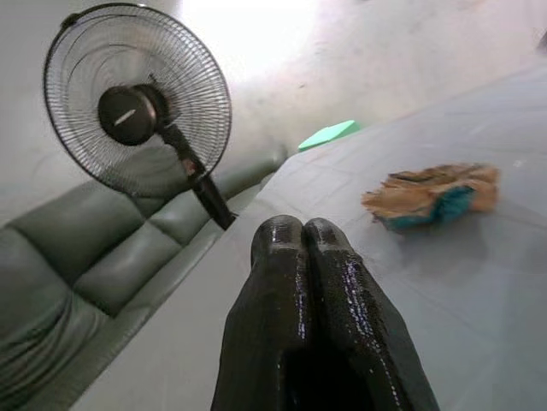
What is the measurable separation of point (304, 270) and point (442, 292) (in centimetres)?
22.3

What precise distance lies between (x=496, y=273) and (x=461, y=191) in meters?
0.075

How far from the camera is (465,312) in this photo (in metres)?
0.229

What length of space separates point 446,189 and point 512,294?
0.351 feet

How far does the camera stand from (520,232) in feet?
0.886

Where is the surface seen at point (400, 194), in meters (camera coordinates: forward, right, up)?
(0.337, 0.123, 0.010)

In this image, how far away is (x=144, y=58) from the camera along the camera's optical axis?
72.7 cm

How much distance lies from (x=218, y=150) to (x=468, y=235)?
0.634 meters

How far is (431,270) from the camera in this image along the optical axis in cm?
28.1

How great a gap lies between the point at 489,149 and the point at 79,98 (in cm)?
77.3

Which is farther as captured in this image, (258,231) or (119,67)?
(119,67)

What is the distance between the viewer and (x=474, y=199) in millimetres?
304

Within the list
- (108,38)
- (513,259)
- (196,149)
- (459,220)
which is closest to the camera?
(513,259)

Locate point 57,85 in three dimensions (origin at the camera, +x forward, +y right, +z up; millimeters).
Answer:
(741, -464, 257)

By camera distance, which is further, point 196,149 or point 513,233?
point 196,149

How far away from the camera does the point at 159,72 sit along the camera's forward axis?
0.749 meters

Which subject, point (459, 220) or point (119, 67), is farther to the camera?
point (119, 67)

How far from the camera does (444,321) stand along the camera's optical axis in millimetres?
231

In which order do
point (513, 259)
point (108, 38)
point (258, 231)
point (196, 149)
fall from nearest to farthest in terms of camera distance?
point (258, 231)
point (513, 259)
point (108, 38)
point (196, 149)

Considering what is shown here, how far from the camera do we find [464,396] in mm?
182

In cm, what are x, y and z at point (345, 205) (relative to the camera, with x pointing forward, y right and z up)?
(47.8, 9.9, -0.1)

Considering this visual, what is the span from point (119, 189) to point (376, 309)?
885mm

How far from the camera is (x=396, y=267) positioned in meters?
0.307
